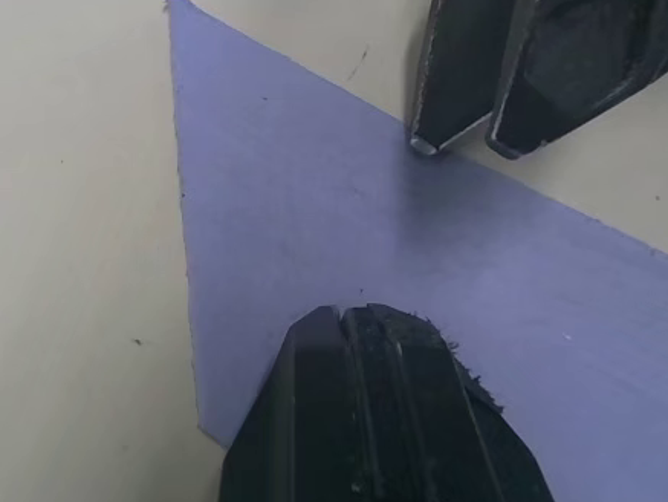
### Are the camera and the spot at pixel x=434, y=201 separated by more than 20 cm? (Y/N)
N

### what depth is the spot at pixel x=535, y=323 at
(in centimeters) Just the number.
9.7

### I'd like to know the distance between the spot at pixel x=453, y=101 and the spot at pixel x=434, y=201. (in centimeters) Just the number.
1.7

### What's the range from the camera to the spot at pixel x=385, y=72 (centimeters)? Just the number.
11.4

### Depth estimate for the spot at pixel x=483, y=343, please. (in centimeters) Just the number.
10.3

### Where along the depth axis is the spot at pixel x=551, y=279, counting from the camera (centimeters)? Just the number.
10.0

